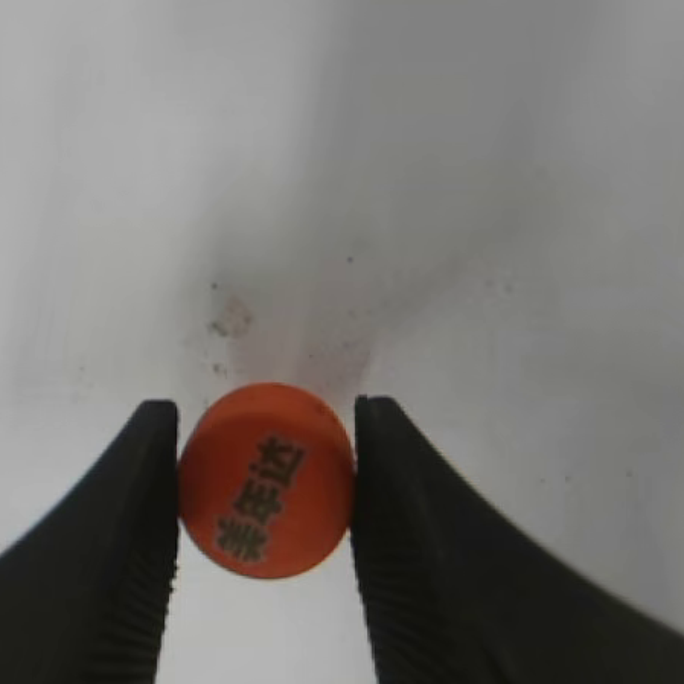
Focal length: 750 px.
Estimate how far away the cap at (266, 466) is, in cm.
11.1
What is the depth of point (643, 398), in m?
0.143
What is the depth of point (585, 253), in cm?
14.1
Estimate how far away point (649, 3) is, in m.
0.135
